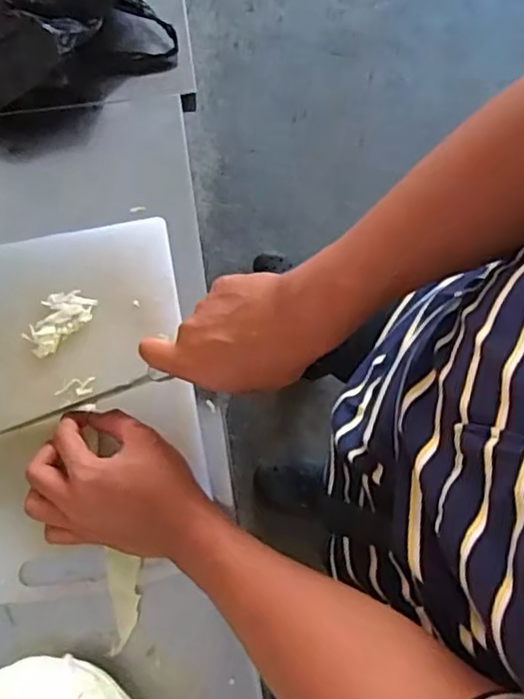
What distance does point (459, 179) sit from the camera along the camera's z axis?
14.28 inches

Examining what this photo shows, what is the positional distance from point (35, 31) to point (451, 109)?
120.8 cm

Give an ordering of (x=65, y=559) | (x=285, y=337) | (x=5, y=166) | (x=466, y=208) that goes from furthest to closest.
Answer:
(x=5, y=166)
(x=65, y=559)
(x=285, y=337)
(x=466, y=208)

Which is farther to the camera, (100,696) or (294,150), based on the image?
(294,150)

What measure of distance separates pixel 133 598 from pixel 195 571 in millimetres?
85

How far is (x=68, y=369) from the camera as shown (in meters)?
0.54

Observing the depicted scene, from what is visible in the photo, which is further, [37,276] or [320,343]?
[37,276]

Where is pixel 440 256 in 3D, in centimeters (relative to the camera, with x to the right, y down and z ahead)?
(10.4, -5.7, 38.7)

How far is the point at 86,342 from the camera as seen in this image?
1.788 ft

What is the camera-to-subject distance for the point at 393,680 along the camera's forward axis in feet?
1.12

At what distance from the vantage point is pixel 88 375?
0.54m

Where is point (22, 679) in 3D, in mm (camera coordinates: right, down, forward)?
(-163, 221, 432)

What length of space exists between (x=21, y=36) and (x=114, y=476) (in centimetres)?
38.3

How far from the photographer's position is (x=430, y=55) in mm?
1499

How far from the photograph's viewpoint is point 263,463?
1267mm

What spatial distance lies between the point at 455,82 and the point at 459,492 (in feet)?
4.62

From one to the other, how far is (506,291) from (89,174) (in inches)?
15.85

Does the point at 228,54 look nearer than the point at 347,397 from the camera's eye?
No

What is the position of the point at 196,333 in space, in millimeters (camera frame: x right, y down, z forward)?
(-50, -13, 463)

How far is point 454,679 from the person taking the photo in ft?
1.13

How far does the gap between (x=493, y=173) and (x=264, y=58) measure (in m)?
1.28

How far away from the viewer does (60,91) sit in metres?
0.59

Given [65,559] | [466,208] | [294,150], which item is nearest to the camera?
[466,208]
